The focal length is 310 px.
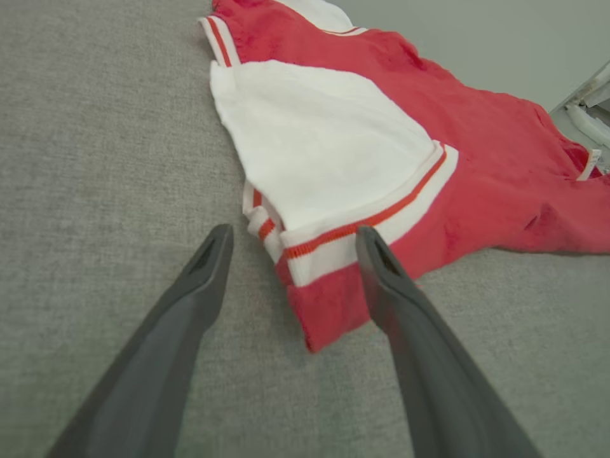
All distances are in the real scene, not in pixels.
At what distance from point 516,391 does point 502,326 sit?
3.1 centimetres

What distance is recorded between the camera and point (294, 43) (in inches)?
8.10

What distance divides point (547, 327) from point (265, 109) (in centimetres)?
20.1

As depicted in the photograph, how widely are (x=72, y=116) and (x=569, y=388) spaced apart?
27.5 centimetres

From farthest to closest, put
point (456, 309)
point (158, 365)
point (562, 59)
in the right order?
point (562, 59) > point (456, 309) > point (158, 365)

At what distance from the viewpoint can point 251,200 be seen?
0.129 m

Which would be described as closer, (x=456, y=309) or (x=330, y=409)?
(x=330, y=409)

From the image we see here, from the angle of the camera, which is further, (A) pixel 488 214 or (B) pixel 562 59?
(B) pixel 562 59

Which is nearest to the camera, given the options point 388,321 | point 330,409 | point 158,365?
point 158,365

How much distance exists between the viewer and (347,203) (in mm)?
127

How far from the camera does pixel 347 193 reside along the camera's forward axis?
13.2 centimetres

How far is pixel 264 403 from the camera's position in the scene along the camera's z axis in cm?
9.9

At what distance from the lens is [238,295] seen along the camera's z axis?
0.111m

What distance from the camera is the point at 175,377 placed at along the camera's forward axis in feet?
0.215

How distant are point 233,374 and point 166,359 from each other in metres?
0.041

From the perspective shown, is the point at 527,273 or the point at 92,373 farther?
the point at 527,273

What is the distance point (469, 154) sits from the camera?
0.831 ft

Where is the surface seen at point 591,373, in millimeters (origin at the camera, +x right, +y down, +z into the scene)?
(169, 85, 187)

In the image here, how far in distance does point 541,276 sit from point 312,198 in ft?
0.580

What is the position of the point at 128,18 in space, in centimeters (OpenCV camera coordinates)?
(-10.2, -12.2, 16.4)

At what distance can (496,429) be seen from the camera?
53mm

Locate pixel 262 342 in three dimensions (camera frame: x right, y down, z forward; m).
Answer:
(-0.015, 0.039, 0.107)

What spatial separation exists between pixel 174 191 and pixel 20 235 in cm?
5.1
